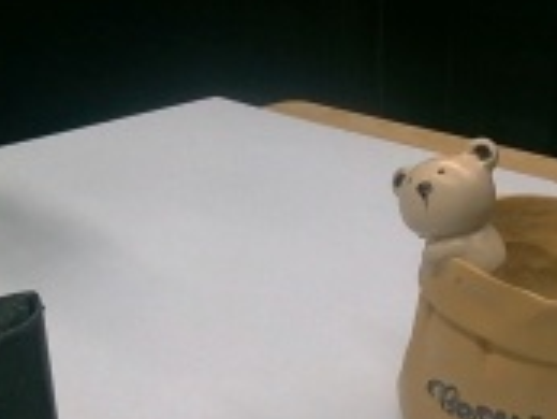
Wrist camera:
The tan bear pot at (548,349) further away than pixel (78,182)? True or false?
false
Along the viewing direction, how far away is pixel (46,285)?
That's 14.4 inches.
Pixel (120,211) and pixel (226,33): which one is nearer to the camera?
Pixel (120,211), it seems.
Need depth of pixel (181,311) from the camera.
It's roughly 13.1 inches from the lens.
